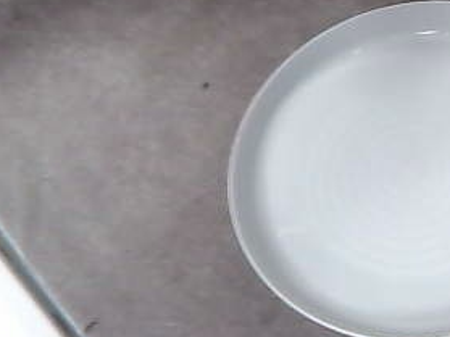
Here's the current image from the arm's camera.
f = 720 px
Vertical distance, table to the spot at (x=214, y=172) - 0 mm
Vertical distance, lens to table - 349 mm
